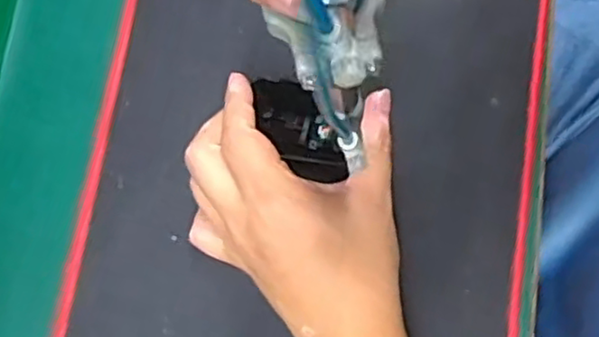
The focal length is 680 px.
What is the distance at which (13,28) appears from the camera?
0.45m

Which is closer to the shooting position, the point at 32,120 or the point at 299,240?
the point at 299,240

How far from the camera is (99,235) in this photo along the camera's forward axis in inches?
16.40

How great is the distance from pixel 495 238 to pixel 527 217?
24 millimetres

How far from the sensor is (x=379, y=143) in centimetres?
37.0

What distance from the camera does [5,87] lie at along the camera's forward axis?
443 mm

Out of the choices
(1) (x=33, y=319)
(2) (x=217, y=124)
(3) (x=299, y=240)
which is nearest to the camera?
(3) (x=299, y=240)

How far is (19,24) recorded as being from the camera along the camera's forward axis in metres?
0.45

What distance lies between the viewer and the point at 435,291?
1.294ft

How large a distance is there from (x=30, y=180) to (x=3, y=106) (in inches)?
2.06

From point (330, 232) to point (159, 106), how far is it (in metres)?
0.16

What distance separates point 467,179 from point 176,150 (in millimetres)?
182

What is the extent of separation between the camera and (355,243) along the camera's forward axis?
1.130 ft

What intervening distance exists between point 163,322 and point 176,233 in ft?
0.17

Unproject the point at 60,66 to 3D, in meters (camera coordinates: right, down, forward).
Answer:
(-0.153, -0.066, 0.449)

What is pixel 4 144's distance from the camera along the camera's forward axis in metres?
0.43

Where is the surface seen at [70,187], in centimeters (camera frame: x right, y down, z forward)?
(-14.1, 1.2, 43.2)

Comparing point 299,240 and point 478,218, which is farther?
point 478,218

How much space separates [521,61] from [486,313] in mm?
156

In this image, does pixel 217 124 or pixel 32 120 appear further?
pixel 32 120

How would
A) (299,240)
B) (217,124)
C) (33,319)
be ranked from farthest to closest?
(33,319) > (217,124) > (299,240)

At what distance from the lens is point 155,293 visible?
409 mm

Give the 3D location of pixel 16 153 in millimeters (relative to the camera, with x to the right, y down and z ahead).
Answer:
(-175, -9, 433)
